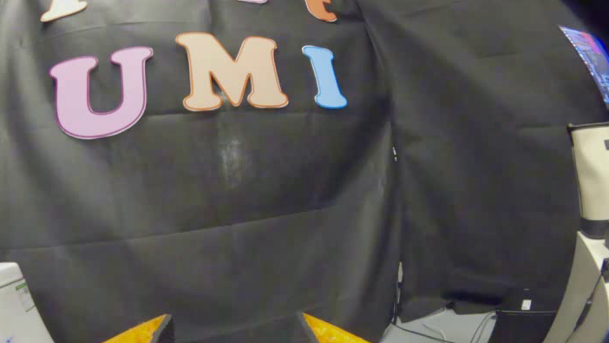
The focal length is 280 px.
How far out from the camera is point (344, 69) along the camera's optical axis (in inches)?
41.85

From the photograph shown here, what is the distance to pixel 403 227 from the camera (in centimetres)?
117.5

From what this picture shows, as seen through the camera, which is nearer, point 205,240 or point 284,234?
point 205,240

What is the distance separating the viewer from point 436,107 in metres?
1.132

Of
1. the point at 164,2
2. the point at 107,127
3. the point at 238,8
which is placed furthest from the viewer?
the point at 238,8

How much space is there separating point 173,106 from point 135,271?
52.5cm

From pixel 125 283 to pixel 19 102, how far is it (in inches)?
26.98

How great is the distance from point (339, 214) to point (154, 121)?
2.203 ft

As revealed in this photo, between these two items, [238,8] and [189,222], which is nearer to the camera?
[189,222]

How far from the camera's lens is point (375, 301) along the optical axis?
973 mm

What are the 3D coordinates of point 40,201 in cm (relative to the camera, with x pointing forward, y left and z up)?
(48.3, 65.5, -6.2)

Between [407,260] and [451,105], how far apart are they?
786mm

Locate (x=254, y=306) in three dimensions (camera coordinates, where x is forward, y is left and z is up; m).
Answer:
(0.738, 0.131, -0.455)

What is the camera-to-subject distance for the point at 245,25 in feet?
2.815

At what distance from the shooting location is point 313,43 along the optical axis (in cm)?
100.1

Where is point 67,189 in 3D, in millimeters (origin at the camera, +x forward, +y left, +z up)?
(532, 588, -31)

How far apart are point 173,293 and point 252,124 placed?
593mm

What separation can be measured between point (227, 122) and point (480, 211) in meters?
1.018

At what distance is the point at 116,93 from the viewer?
631 mm

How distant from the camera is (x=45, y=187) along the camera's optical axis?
0.499 meters

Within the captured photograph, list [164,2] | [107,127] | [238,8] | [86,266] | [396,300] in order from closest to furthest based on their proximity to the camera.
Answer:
[86,266]
[107,127]
[164,2]
[238,8]
[396,300]

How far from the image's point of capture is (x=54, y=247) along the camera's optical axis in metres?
0.480

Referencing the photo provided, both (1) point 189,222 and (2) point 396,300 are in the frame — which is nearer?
(1) point 189,222
